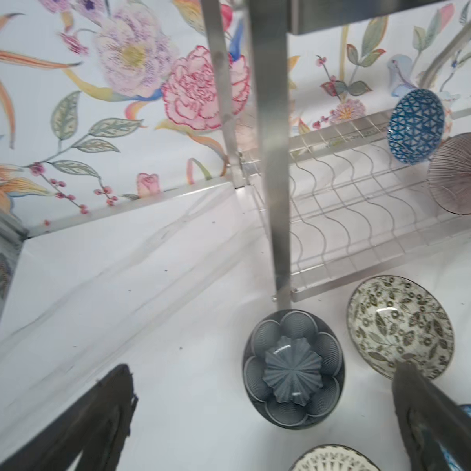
[request] How far should you strafe to line up with the dark grey-blue bowl at pixel 291,369?
(1) 38 mm to the right
(2) 38 mm to the left
[reply] (1)
[request] What distance is the dark grey-blue bowl at pixel 291,369 from the camera at?
(1) 333 mm
(2) 161 mm
[reply] (1)
